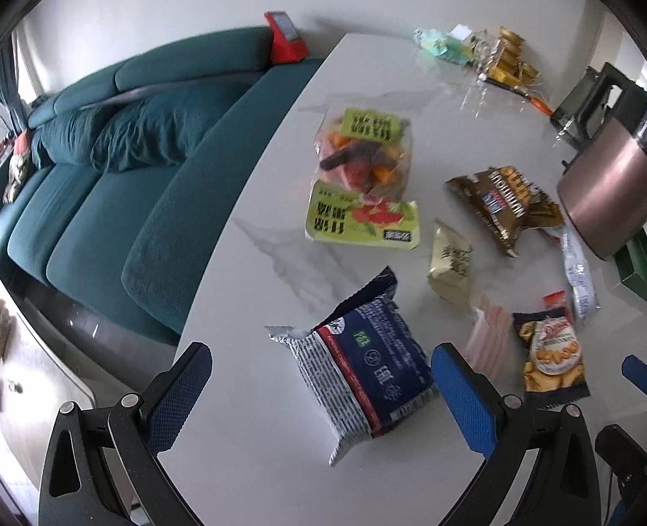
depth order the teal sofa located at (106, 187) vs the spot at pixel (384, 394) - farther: The teal sofa located at (106, 187)
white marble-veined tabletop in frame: Yes
